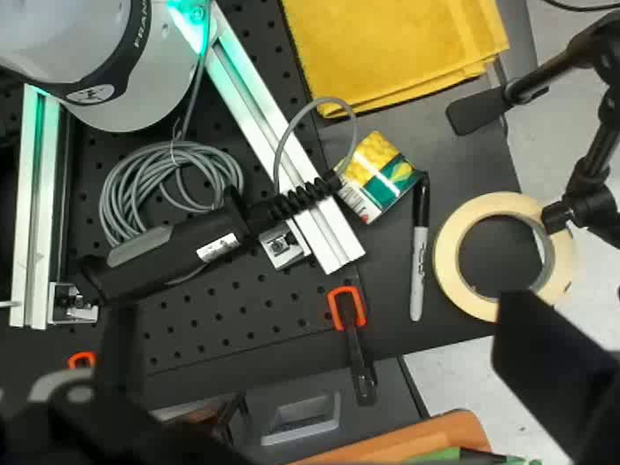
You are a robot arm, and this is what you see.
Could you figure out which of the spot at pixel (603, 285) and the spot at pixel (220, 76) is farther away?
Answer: The spot at pixel (603, 285)
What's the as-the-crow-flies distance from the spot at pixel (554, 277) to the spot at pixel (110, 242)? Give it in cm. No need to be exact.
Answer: About 40 centimeters
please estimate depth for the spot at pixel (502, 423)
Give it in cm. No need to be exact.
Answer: About 123 centimeters
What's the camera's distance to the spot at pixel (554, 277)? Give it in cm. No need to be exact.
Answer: About 58 centimeters
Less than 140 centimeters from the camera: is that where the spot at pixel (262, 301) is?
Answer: Yes
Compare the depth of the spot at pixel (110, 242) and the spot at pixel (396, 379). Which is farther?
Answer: The spot at pixel (396, 379)
